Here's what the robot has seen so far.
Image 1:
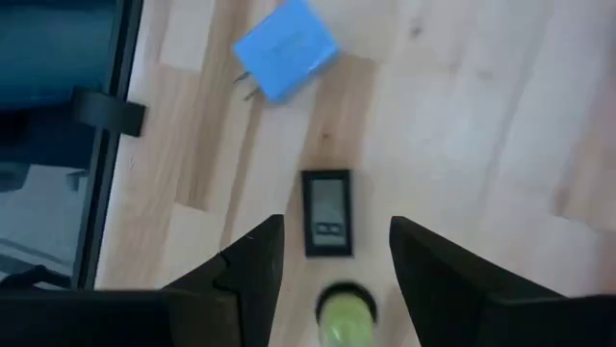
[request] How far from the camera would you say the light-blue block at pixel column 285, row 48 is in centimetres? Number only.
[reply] 19.2
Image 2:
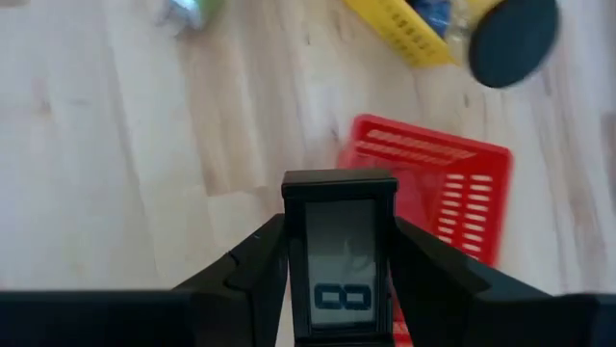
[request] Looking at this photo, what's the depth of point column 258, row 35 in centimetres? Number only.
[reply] 23.2
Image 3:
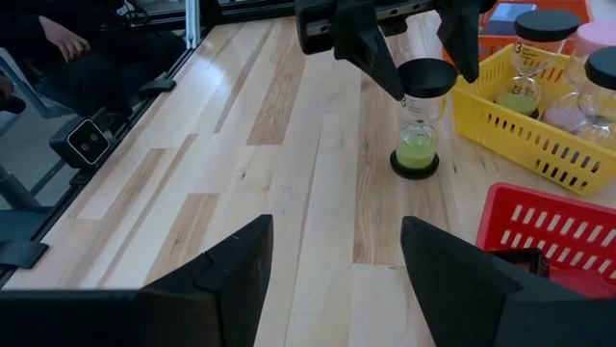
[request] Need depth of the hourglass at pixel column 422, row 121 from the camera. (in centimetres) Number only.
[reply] 26.0
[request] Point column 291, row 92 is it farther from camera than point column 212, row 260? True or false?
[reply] True.
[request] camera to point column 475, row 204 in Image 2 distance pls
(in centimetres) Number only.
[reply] 22.1
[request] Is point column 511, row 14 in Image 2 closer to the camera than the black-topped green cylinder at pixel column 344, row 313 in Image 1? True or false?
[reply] True.
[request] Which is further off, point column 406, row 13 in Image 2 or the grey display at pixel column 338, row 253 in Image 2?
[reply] point column 406, row 13 in Image 2
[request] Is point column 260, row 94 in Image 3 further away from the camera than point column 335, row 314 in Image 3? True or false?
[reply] True.
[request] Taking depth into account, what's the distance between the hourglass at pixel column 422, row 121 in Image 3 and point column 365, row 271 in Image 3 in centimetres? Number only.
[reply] 13.1
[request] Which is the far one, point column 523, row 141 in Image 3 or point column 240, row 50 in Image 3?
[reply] point column 240, row 50 in Image 3
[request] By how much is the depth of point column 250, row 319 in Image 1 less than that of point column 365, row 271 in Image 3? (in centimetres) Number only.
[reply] 17.6
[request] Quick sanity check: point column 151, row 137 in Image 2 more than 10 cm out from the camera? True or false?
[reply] True.
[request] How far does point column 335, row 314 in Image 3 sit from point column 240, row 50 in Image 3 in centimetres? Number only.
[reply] 49.2
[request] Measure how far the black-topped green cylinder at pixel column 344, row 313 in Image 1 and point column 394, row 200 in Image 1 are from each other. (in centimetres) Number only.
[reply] 8.4
